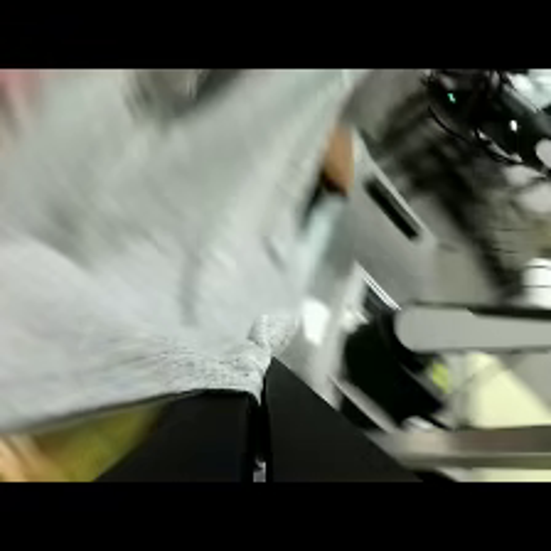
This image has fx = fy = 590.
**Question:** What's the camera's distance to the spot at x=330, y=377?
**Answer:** About 74.6cm from the camera.

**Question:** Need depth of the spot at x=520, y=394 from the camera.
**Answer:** Roughly 102.8cm from the viewpoint.

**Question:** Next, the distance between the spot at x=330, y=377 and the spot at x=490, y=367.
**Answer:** Roughly 40.7cm in a straight line.

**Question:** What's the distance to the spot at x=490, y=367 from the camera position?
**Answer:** About 101.2cm.

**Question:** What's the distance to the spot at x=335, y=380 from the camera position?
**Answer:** About 74.5cm.

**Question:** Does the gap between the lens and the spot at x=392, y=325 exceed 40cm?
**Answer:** yes

